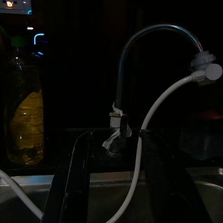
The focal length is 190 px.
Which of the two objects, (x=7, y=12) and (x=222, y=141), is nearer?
(x=7, y=12)

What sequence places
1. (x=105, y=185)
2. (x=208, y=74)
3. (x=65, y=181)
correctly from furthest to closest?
(x=105, y=185)
(x=208, y=74)
(x=65, y=181)

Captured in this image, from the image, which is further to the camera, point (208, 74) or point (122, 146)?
point (122, 146)

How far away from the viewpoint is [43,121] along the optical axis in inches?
15.37

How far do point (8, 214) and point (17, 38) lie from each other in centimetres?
32.1

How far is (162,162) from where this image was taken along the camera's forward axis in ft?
0.255

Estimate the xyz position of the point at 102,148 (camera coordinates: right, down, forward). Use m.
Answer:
(-0.024, 0.092, 0.467)

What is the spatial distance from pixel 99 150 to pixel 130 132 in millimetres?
105

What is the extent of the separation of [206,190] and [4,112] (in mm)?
465

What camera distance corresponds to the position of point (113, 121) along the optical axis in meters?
0.421

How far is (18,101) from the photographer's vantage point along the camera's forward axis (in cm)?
36.8

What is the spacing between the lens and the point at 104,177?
0.401m

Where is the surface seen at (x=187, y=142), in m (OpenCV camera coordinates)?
(0.193, 0.080, 0.486)

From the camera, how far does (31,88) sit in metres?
0.364

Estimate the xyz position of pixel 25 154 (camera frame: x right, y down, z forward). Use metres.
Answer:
(-0.187, 0.093, 0.396)

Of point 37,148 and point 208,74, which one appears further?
point 37,148

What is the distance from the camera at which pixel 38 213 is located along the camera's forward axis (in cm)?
34.1

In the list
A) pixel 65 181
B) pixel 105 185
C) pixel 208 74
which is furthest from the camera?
pixel 105 185

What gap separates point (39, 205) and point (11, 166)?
10.4 centimetres

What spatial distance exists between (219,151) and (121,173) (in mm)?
257

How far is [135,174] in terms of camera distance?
391mm

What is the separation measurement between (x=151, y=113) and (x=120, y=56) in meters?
0.131

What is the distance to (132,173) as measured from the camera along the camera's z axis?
415mm
